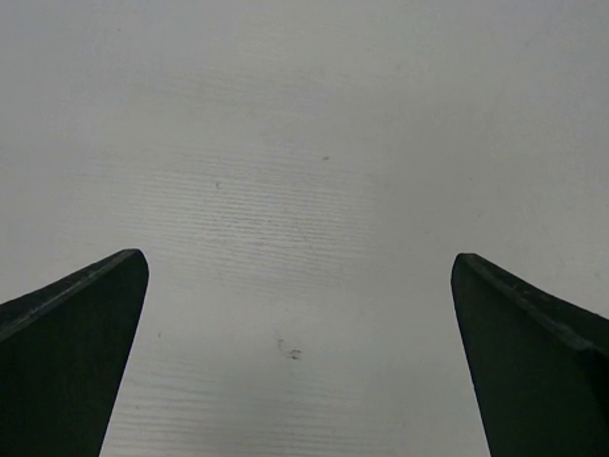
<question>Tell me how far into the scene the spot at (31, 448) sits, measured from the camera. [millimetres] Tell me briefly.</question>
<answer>The distance between the lens and the spot at (31, 448) is 94 millimetres.</answer>
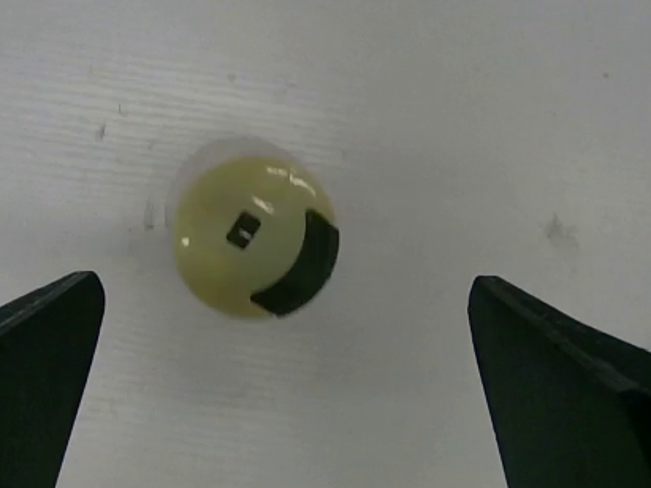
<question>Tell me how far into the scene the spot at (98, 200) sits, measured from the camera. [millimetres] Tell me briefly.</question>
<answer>The distance between the lens and the spot at (98, 200) is 262 millimetres.</answer>
